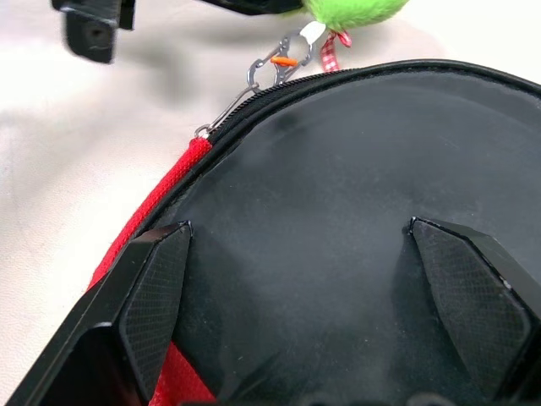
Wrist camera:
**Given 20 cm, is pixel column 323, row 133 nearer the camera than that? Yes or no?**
yes

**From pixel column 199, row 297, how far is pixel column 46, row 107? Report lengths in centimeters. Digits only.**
11.6

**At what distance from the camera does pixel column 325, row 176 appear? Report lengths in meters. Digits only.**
0.113

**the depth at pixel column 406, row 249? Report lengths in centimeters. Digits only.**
10.4

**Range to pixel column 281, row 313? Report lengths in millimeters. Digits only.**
93

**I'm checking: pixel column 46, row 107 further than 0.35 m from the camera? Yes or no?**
no

